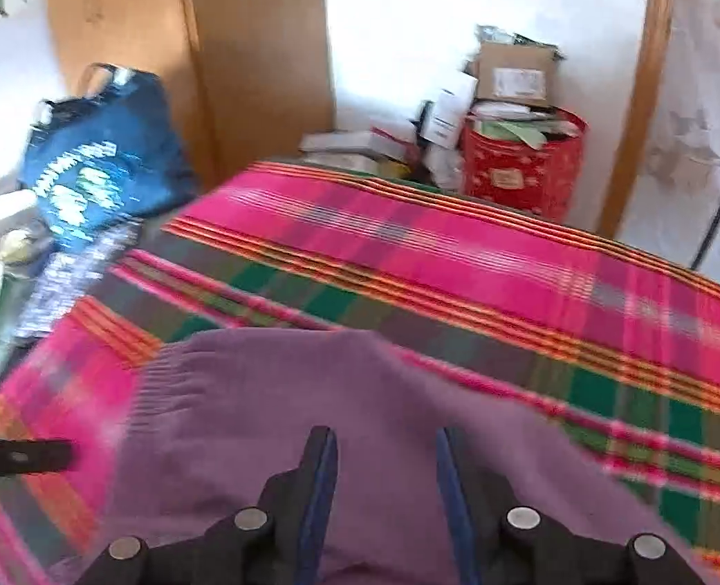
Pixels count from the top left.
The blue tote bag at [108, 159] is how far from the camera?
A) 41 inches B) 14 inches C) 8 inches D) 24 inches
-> D) 24 inches
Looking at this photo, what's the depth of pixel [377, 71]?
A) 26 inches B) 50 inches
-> B) 50 inches
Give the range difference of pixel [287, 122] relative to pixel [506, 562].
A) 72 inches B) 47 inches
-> B) 47 inches
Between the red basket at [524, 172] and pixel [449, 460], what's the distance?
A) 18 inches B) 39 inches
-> B) 39 inches
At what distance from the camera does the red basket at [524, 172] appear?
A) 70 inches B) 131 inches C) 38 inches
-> C) 38 inches
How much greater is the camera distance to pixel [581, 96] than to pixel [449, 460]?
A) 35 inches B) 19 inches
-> A) 35 inches
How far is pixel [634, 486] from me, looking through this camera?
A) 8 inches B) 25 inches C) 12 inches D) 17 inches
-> A) 8 inches
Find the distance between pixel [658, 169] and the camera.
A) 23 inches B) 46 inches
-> B) 46 inches
